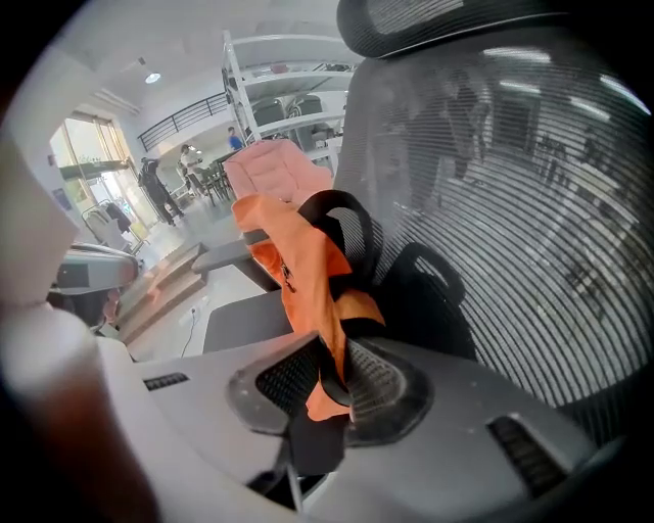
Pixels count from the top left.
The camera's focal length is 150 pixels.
- The surface at (335, 148) vs the surface at (218, 169), which is nearer the lens? Reply in plain English.
- The nearer one is the surface at (335, 148).
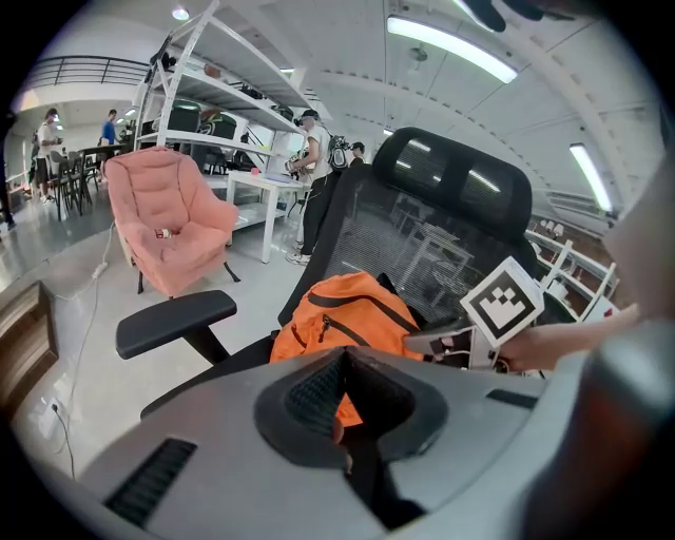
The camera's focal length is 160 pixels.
- The surface at (416, 151) vs the surface at (288, 190), which is nearer the lens? Reply in plain English.
- The nearer one is the surface at (416, 151).
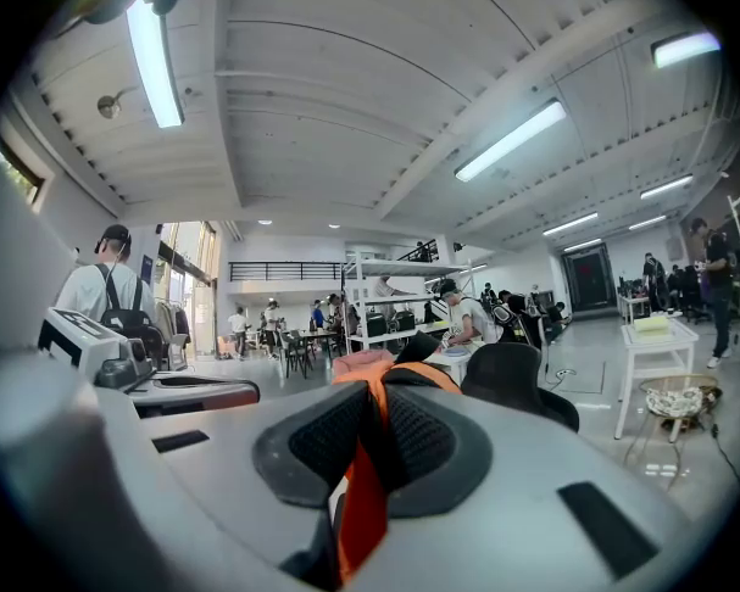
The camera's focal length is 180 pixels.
- The surface at (349, 201) vs the surface at (359, 184), which is nearer the lens? Reply in plain English.
- The nearer one is the surface at (359, 184).
